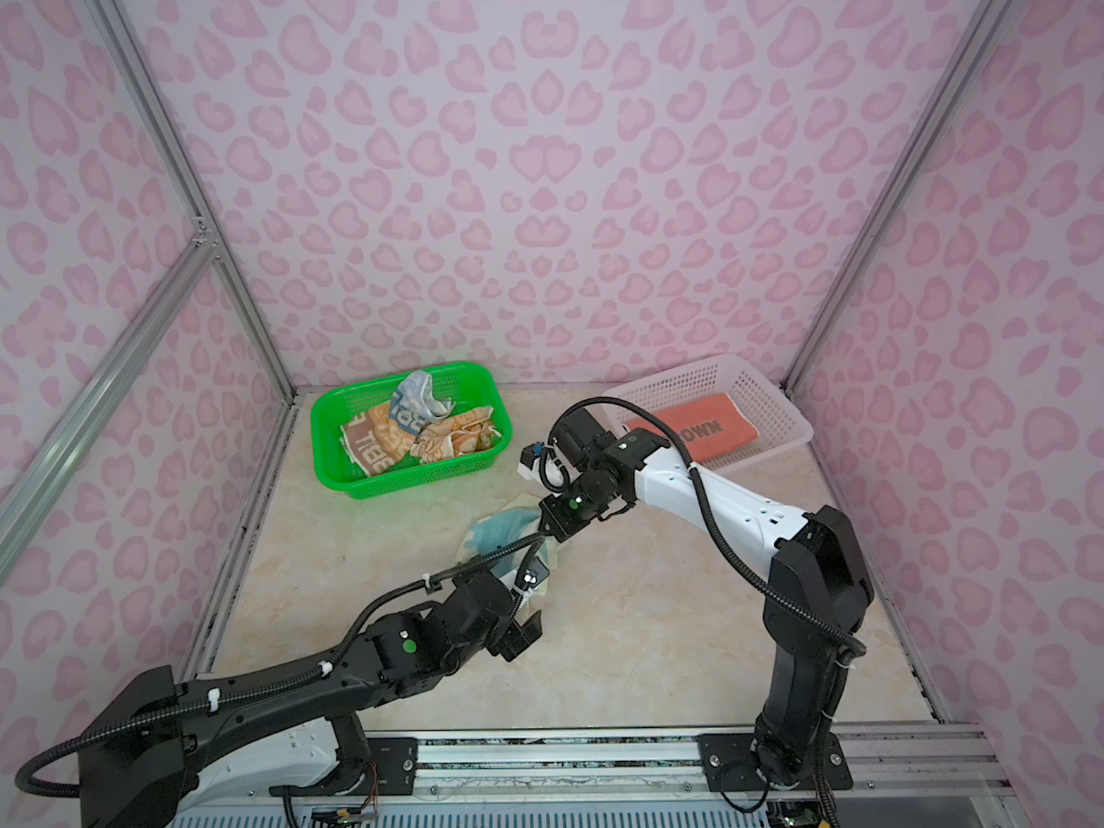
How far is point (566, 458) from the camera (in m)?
0.71
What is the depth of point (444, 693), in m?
0.82
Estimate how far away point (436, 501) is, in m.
1.05
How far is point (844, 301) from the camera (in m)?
1.06
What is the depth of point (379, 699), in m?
0.55
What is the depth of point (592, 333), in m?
1.15
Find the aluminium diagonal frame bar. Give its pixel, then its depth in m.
(194, 266), 0.872 m
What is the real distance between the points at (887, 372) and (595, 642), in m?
0.72
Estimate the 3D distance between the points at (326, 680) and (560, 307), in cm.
83.1
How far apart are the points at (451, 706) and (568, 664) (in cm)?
19.2
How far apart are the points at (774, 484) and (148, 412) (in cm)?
111.9
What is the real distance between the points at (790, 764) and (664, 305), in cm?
81.4
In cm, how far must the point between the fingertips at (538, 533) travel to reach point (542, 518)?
11.1
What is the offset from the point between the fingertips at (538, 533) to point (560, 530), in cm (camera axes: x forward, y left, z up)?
-11.4, -2.5, 2.6
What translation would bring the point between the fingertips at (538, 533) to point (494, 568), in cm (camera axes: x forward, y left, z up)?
-11.9, 6.8, -2.7
